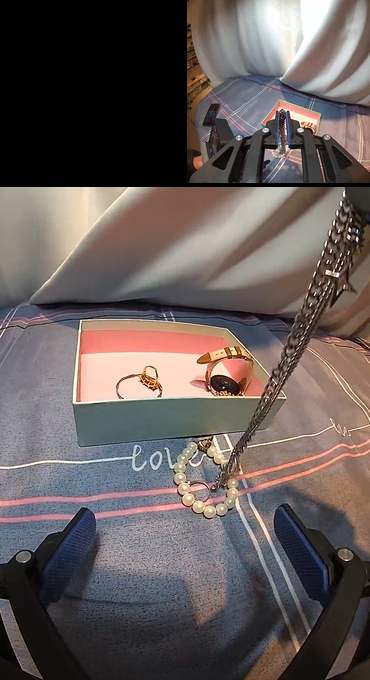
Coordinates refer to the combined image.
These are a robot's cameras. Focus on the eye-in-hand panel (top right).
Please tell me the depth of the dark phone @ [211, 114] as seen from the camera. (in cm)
34.8

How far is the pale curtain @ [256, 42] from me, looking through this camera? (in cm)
41.6

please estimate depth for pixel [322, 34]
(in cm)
16.9

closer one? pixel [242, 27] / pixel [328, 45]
pixel [328, 45]

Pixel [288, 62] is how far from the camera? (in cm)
47.7

